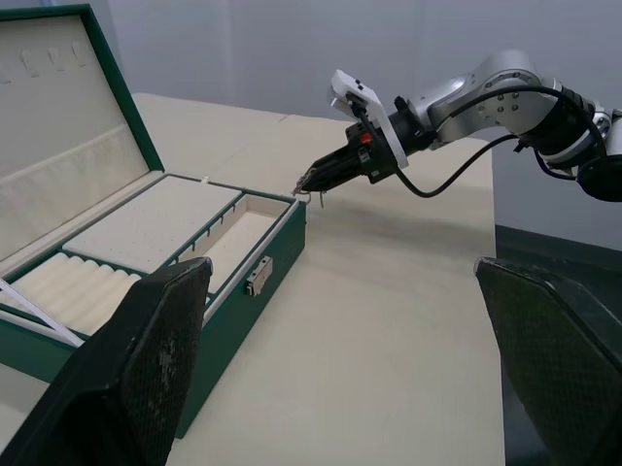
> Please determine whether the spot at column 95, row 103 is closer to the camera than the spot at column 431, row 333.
No.
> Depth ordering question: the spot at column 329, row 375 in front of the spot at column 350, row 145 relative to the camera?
Yes.
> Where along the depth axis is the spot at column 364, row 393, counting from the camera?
Around 267 millimeters.
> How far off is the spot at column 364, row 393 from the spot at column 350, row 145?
I get 225 millimeters.
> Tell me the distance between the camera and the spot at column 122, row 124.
394 millimeters, roughly.
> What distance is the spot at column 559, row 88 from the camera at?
Estimated at 323 millimeters.
